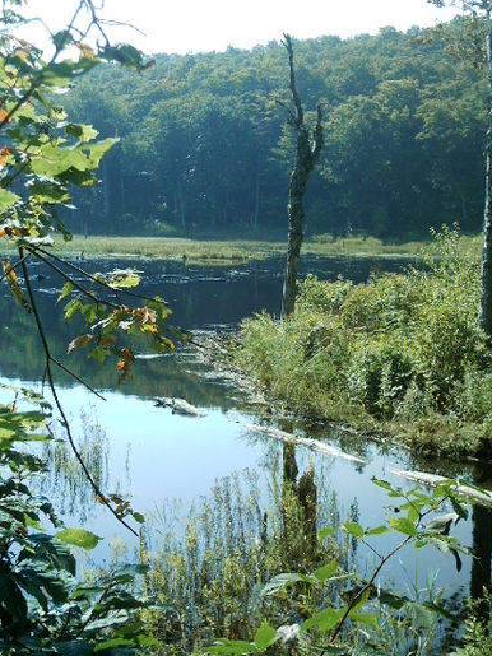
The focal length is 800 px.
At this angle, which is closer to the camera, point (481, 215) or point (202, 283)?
point (202, 283)

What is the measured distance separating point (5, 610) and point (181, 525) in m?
4.10

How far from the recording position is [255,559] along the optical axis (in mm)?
5282

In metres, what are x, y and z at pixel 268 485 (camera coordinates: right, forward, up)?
(0.19, 6.93, -1.37)

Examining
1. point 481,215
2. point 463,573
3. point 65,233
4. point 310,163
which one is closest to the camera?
point 65,233

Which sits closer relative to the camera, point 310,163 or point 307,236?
point 310,163

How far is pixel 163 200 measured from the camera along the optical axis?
79.0 m

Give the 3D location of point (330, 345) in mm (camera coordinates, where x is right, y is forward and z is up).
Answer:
(1269, 11920, -266)

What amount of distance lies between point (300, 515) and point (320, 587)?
3.74ft

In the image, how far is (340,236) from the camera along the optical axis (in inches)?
2672

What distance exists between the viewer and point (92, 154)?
1.38m

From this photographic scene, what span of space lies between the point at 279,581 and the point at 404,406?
7.97 meters

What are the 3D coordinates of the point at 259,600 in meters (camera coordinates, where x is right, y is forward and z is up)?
(0.08, 4.61, -1.56)

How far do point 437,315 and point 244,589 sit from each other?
20.3ft

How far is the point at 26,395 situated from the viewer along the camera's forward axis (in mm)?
3014

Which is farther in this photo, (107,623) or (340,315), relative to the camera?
(340,315)

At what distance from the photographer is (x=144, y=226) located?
7357 cm

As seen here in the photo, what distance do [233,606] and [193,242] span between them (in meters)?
55.4

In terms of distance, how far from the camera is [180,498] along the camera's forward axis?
712 cm

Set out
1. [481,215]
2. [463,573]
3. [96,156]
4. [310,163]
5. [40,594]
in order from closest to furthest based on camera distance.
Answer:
[96,156] → [40,594] → [463,573] → [310,163] → [481,215]

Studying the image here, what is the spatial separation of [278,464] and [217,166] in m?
72.3

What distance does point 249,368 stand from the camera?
13177 millimetres

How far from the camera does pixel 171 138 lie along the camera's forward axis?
78.3 metres
